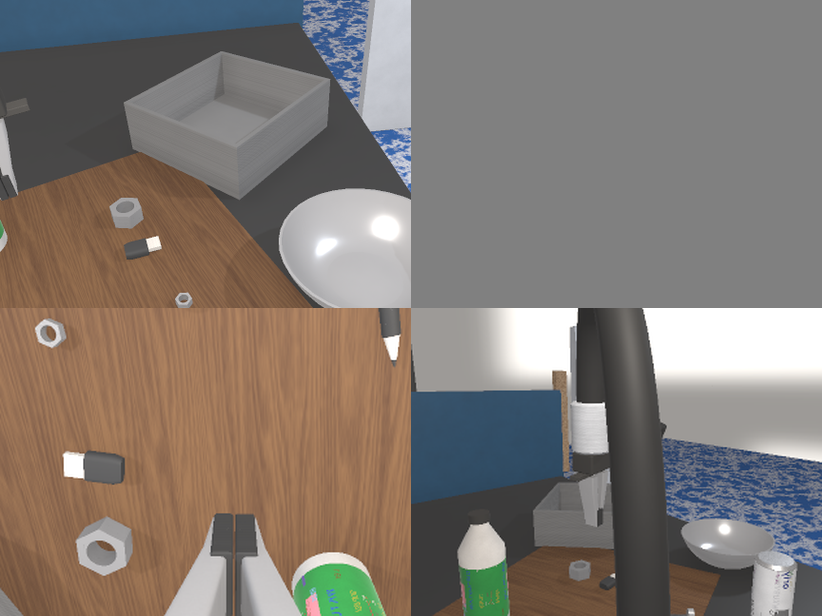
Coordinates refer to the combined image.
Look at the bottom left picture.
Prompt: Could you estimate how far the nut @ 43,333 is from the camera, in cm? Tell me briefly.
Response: From where the picture was taken, the nut @ 43,333 is about 29.2 cm away.

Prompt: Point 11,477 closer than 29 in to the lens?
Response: Yes

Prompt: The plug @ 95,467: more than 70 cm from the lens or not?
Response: No

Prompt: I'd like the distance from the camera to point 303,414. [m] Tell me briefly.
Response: The estimated depth of point 303,414 from the camera is 0.297 m.

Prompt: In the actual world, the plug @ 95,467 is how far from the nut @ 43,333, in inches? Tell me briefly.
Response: The distance from the plug @ 95,467 to the nut @ 43,333 is 3.9 in.

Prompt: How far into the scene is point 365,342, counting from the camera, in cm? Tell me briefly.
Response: In this image, the depth of point 365,342 is roughly 27.3 cm.

